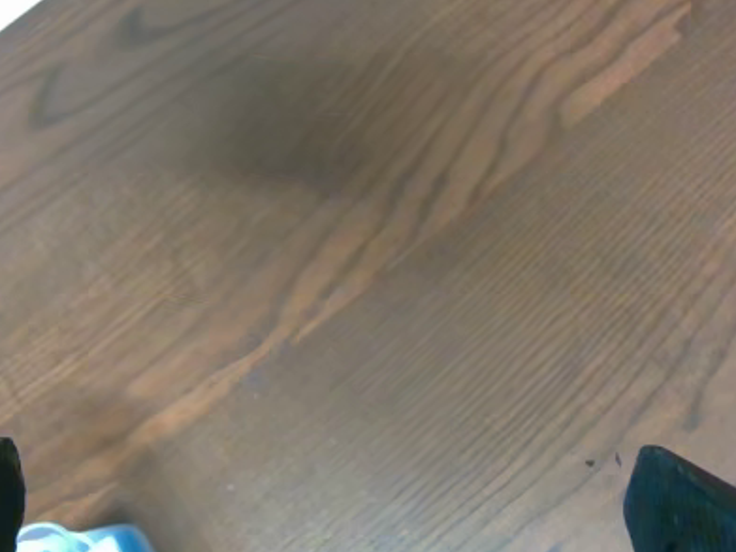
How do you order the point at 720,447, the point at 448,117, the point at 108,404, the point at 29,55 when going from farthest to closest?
the point at 29,55, the point at 448,117, the point at 108,404, the point at 720,447

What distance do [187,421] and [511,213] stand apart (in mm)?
241

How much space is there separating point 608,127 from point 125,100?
0.336 meters

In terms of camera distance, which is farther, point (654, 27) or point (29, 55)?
point (29, 55)

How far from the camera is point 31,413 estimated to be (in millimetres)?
385

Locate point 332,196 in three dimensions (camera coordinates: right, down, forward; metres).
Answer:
(-0.024, -0.052, 0.403)

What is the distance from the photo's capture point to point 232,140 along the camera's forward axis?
420 mm

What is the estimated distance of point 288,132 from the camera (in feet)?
1.370

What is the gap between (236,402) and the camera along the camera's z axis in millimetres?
377

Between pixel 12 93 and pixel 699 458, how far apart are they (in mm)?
523

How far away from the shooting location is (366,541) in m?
0.352

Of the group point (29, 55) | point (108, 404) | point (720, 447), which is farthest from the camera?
point (29, 55)

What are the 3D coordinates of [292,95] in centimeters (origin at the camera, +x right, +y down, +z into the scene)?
(-5.3, -12.7, 42.5)

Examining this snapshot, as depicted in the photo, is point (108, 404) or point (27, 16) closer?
point (108, 404)

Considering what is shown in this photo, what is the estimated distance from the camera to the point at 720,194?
0.384 m

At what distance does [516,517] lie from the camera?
34.9cm

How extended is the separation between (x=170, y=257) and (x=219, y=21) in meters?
0.183

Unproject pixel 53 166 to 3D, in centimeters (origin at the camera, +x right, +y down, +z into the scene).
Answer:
(-22.9, -8.0, 42.7)

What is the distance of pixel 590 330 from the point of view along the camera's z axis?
1.215 feet

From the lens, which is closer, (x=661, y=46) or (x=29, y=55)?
(x=661, y=46)

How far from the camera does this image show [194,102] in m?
0.430

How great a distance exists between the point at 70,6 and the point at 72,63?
52mm

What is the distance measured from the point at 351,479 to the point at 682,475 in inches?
11.59
